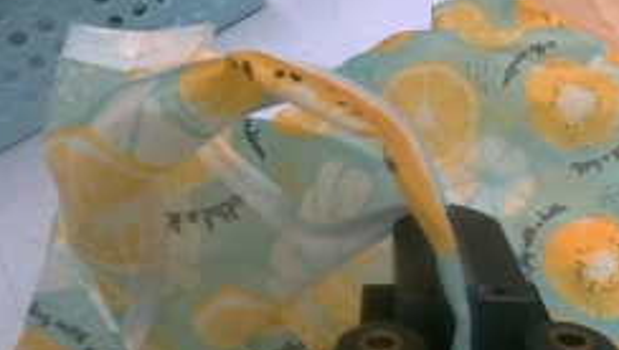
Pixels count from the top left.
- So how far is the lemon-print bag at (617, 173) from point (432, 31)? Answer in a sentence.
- The direct distance between the lemon-print bag at (617, 173) and point (432, 31) works out to 11.1 centimeters.
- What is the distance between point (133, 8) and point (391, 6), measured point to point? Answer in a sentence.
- The distance from point (133, 8) to point (391, 6) is 15.0 centimeters.
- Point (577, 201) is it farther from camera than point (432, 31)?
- No
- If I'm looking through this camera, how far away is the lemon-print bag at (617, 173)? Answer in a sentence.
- The z-distance from the camera to the lemon-print bag at (617, 173) is 22.9 centimeters.
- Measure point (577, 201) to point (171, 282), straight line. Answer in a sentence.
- The distance separating point (577, 201) and point (171, 282) is roughly 17.2 centimeters.
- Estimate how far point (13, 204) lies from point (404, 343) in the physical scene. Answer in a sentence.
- A straight line from point (404, 343) to point (13, 204) would be 29.2 centimeters long.
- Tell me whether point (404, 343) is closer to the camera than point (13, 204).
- Yes
